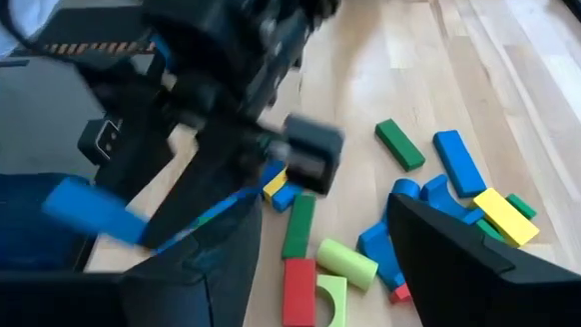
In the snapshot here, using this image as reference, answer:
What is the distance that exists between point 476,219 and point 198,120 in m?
0.294

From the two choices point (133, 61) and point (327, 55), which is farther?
point (327, 55)

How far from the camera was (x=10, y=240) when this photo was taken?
2.264 feet

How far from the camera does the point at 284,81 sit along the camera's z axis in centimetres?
51.4

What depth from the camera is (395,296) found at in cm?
30.5

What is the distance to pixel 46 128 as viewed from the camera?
1606 millimetres

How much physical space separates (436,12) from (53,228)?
0.908 m

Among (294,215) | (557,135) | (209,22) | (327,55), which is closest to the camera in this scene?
(209,22)

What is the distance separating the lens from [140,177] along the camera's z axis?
192 millimetres

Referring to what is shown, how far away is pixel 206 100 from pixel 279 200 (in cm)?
19.2

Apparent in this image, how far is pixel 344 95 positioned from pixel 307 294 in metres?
0.298

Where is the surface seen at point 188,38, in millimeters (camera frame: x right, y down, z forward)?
(-52, -64, 164)

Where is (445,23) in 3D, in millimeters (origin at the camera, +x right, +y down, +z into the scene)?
(283, -255, 581)

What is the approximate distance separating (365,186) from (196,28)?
0.295 metres

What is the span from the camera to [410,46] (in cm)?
54.8

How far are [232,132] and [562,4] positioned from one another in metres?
0.738

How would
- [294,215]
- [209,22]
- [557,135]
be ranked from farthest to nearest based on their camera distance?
[557,135] → [294,215] → [209,22]

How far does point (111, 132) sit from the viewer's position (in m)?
0.418

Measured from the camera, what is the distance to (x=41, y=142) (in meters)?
1.550

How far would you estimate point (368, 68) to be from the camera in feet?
1.711

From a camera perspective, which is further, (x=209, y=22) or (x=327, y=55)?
(x=327, y=55)

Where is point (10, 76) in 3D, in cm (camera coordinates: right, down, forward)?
(-162.6, -50.5, 187.0)

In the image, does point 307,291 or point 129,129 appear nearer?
point 129,129
